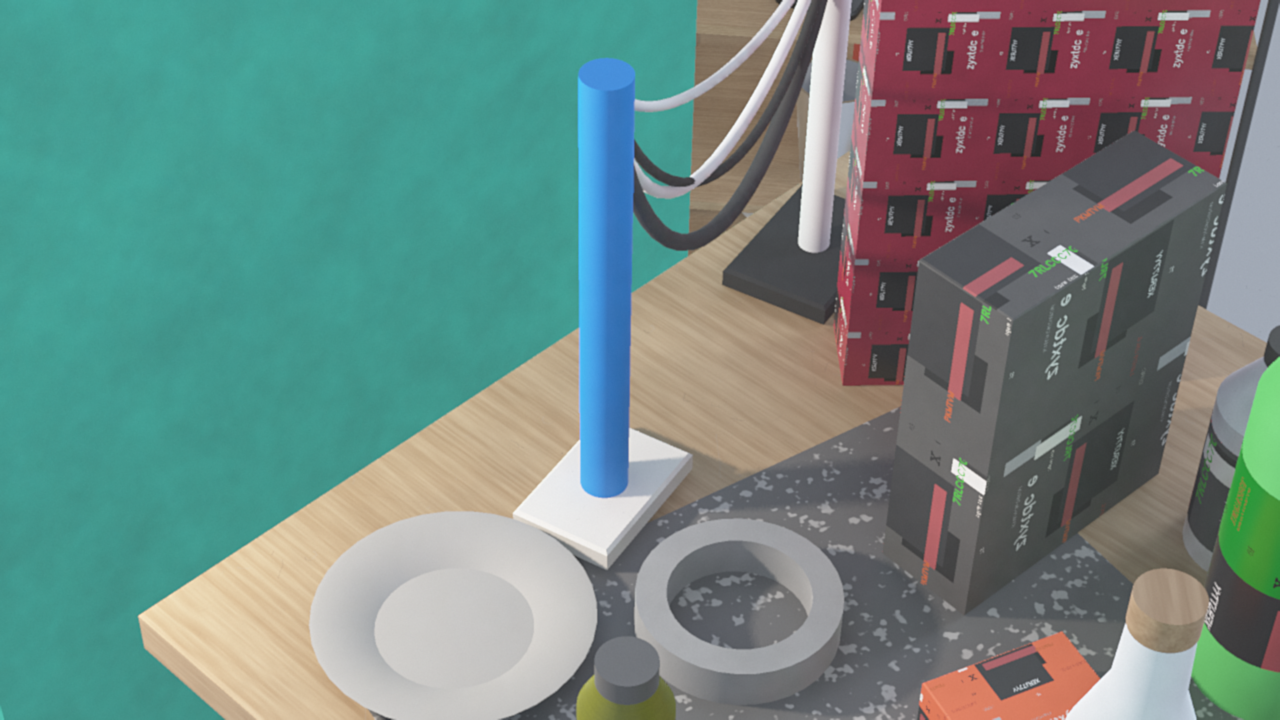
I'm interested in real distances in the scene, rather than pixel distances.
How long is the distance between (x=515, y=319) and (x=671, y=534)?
0.426 m

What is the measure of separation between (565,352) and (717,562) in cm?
19.7

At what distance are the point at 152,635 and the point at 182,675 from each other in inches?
1.04

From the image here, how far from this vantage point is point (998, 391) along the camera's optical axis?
1.090 m

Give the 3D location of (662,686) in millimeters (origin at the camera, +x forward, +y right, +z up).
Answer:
(1050, 10, -151)

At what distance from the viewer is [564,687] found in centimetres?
115.7

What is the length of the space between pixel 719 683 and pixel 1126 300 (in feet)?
0.918

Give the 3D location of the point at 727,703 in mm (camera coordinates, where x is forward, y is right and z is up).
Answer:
(1150, 44, -174)

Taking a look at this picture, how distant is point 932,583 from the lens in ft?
3.954

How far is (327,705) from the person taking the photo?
1.146 meters

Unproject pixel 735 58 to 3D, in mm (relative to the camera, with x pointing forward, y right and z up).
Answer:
(1194, 50, 159)

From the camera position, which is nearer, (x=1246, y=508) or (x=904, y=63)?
(x=1246, y=508)

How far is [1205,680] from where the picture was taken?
1.154 meters

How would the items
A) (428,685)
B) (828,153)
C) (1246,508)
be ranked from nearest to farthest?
1. (1246,508)
2. (428,685)
3. (828,153)

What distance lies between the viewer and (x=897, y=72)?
1182 millimetres

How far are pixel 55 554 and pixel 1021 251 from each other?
64.1 centimetres

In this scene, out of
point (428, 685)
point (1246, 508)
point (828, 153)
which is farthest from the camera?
point (828, 153)

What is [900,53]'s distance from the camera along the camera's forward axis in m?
1.174

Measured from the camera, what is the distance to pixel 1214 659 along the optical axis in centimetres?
114.1

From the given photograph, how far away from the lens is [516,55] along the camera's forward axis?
1.486 m

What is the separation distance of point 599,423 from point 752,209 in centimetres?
94.2

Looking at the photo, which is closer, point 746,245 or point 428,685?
point 428,685
